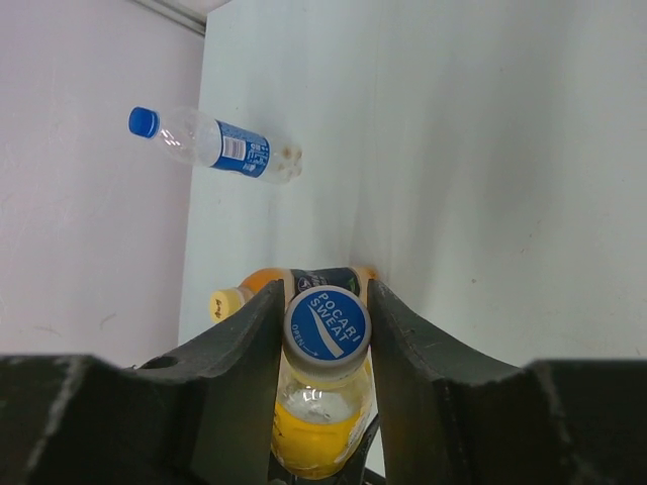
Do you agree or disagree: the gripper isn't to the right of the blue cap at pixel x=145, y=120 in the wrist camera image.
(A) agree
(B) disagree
(B) disagree
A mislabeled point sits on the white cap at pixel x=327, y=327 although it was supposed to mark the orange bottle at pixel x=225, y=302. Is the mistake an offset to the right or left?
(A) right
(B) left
(A) right
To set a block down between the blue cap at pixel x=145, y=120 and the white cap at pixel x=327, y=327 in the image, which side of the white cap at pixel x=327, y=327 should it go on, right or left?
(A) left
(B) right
(A) left
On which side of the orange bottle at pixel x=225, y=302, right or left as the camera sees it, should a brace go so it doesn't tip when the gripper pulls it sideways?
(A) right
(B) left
(A) right
